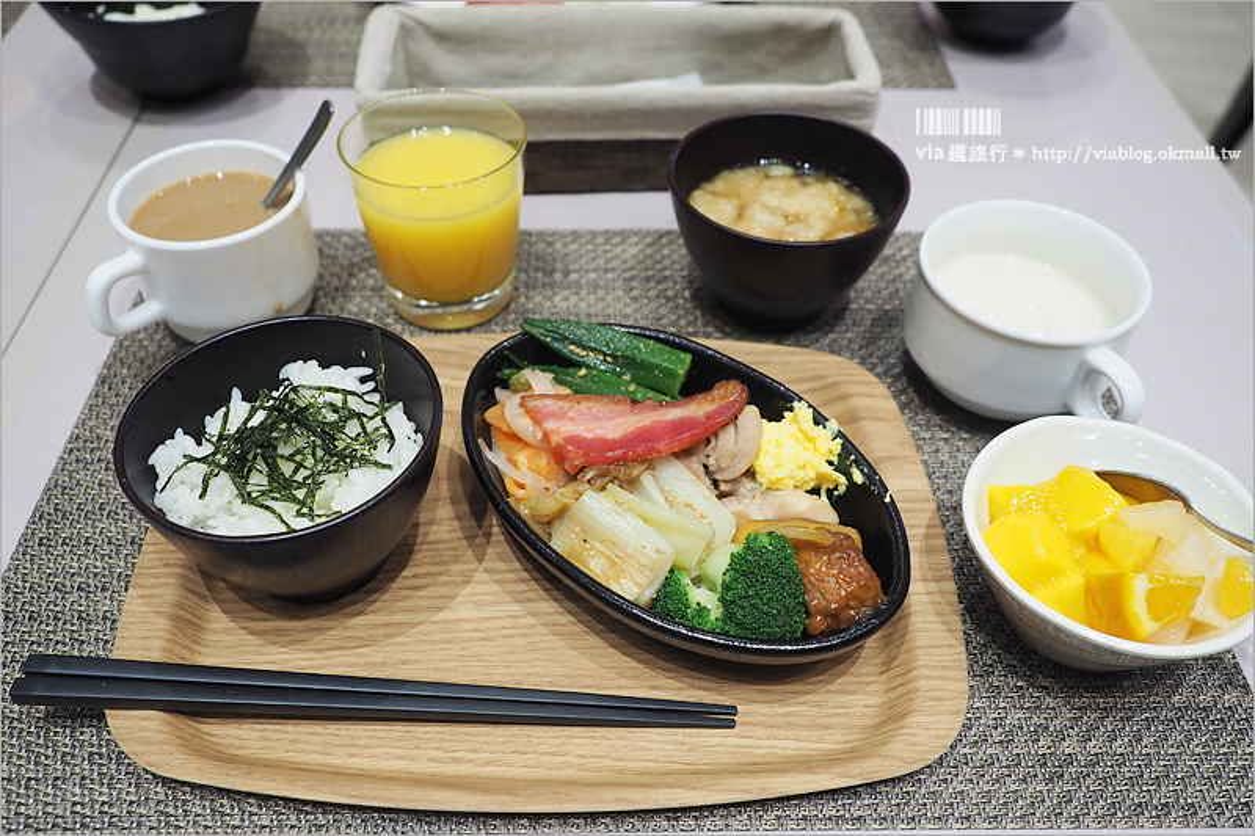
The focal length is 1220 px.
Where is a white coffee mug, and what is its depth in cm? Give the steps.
Location: (1026, 311)
Opposite edges: (920, 267), (1142, 386)
Size in the image = sqrt((1142 - 920)^2 + (386 - 267)^2) = 252 px
True size: about 9.8 cm
Distance from the camera = focal length * true size / size in the image = 1220 * 9.8 / 252 = 47.4 cm
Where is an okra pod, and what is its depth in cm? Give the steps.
Location: (615, 353)
Opposite edges: (523, 323), (684, 375)
Size in the image = sqrt((684 - 523)^2 + (375 - 323)^2) = 169 px
True size: about 6.3 cm
Distance from the camera = focal length * true size / size in the image = 1220 * 6.3 / 169 = 45.5 cm
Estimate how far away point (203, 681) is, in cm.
37.7
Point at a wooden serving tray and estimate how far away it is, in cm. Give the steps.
Location: (552, 648)
Opposite edges: (113, 711), (960, 629)
Size in the image = sqrt((960 - 113)^2 + (711 - 629)^2) = 851 px
True size: about 27.8 cm
Distance from the camera = focal length * true size / size in the image = 1220 * 27.8 / 851 = 39.9 cm
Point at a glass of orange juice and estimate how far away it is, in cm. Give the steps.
Location: (440, 199)
Opposite edges: (421, 90), (458, 325)
Size in the image = sqrt((458 - 421)^2 + (325 - 90)^2) = 238 px
True size: about 9.8 cm
Distance from the camera = focal length * true size / size in the image = 1220 * 9.8 / 238 = 50.2 cm
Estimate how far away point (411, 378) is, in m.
0.422
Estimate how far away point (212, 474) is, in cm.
39.6
